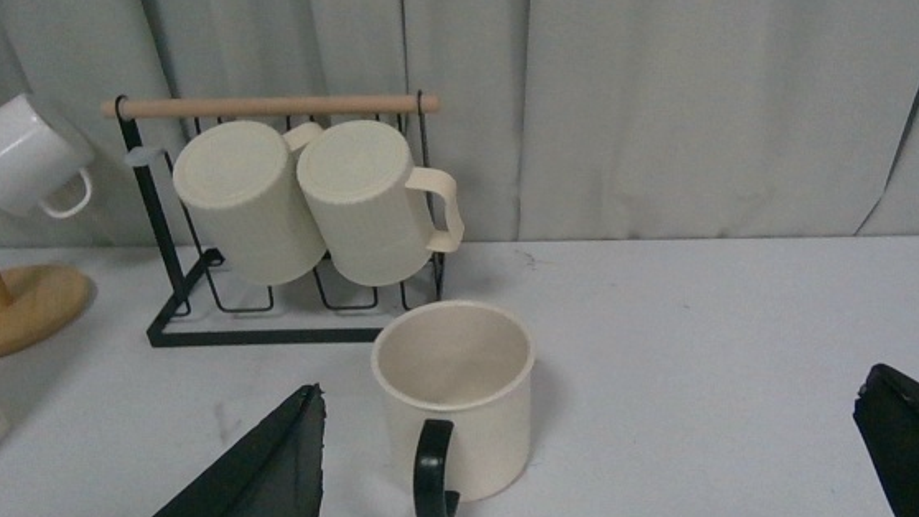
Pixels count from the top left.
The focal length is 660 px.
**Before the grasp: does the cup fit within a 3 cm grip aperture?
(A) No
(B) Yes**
A

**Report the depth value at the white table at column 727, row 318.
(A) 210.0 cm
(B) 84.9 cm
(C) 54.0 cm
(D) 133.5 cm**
C

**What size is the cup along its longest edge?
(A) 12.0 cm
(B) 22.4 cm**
A

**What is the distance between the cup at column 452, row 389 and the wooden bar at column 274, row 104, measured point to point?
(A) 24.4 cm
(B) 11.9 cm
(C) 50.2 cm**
A

